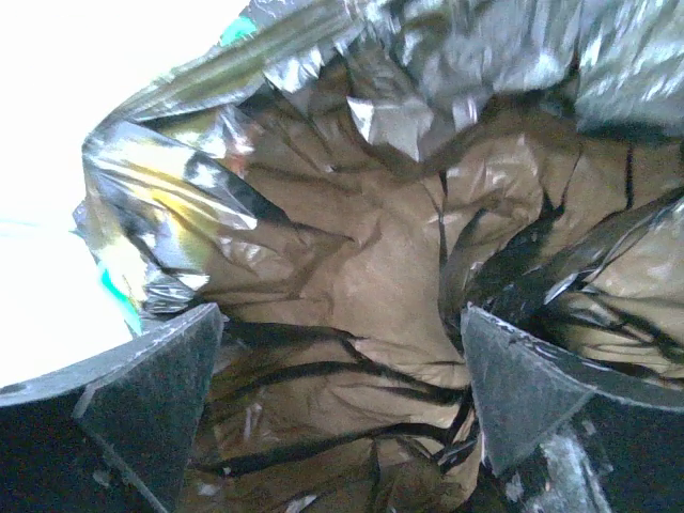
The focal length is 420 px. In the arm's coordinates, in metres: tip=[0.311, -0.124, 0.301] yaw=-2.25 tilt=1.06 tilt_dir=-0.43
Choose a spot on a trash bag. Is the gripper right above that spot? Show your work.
Trash bag: pixel (353, 173)
Going straight down, the gripper lands at: (429, 318)
Gap right in the picture ≈ -0.018 m
Gap up in the picture ≈ 0.073 m
Picture right, in the arm's axes = (cos(yaw), sin(yaw)) = (cos(-2.25), sin(-2.25)) = (-0.628, -0.778)
Picture up, in the arm's axes = (-sin(yaw), cos(yaw)) = (0.778, -0.628)
Move = gap right * picture right + gap up * picture up = -0.018 * (-0.628, -0.778) + 0.073 * (0.778, -0.628) = (0.068, -0.032) m
Target = tip + move = (0.311, -0.124) + (0.068, -0.032) = (0.379, -0.156) m
Length of the move = sqrt(0.068^2 + (-0.032)^2) = 0.075 m
Lined up (within 0.02 m)? 0.075 >= 0.02, so no
